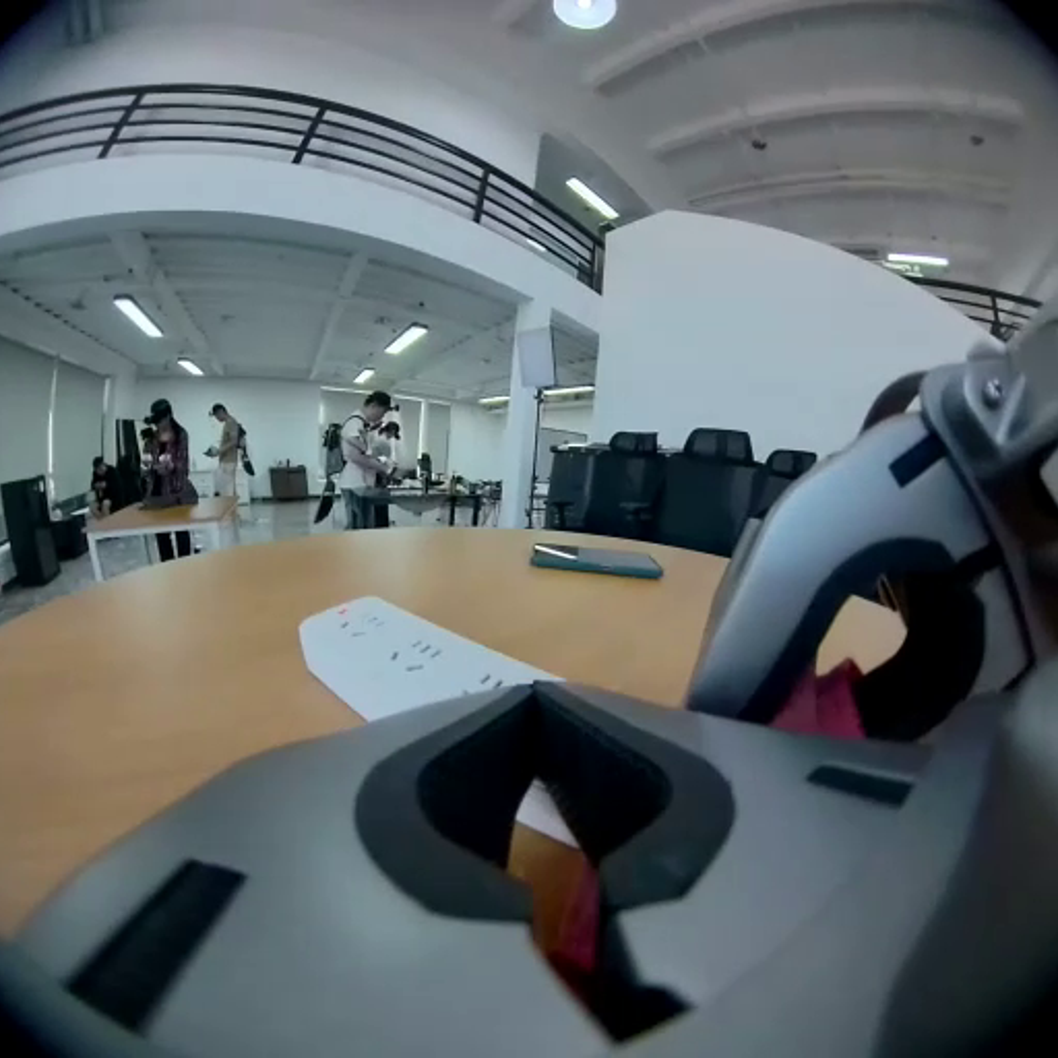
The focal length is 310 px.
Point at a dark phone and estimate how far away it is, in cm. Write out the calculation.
Position in the image: (596, 558)
Edge pixels: (531, 553), (662, 568)
Apparent size = √((662 − 531)² + (568 − 553)²) = 132 px
True size ≈ 17.1 cm
Distance from the camera = focal length × true size ÷ apparent size = 310 × 17.1 ÷ 132 = 40.2 cm
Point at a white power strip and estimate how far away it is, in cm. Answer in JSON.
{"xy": [416, 656], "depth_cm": 15.0}
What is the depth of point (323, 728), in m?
0.117
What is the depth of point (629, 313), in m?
2.984
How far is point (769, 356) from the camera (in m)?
2.124
